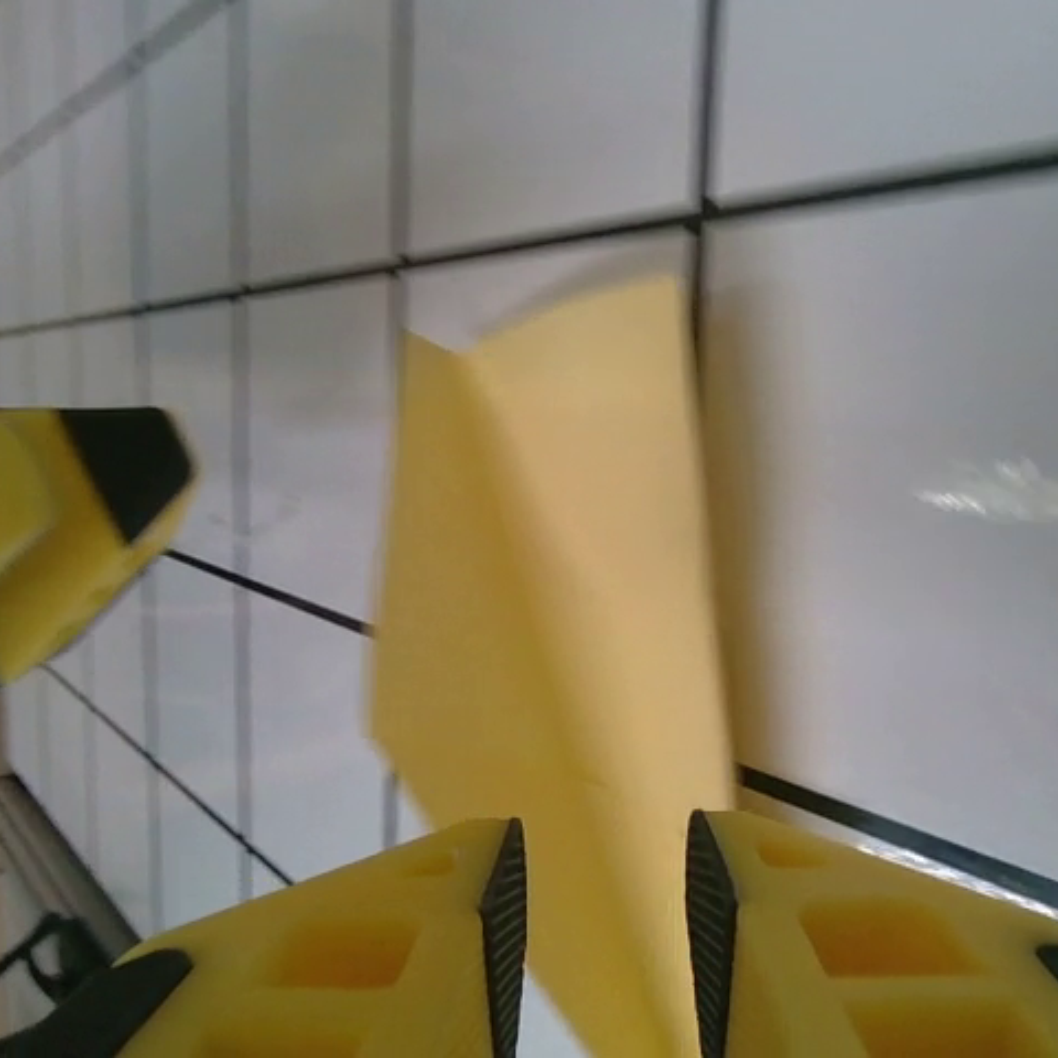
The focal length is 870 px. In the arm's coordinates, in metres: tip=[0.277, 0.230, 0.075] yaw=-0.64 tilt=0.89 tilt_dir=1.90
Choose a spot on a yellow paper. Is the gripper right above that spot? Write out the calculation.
Yellow paper: pixel (547, 682)
Going straight down, the gripper lands at: (893, 747)
Offset right in the image ≈ -0.072 m
Offset up in the image ≈ 0.003 m
Image right, in the arm's axes = (cos(yaw), sin(yaw)) = (cos(-0.64), sin(-0.64)) = (0.802, -0.597)
Image up, in the arm's axes = (-sin(yaw), cos(yaw)) = (0.597, 0.802)
Move = offset right * image right + offset up * image up = -0.072 * (0.802, -0.597) + 0.003 * (0.597, 0.802) = (-0.056, 0.045) m
New position = tip + move = (0.277, 0.230) + (-0.056, 0.045) = (0.221, 0.275) m
Distance to move = sqrt((-0.056)^2 + 0.045^2) = 0.072 m
Lined up (within 0.02 m)? 0.072 >= 0.02, so no
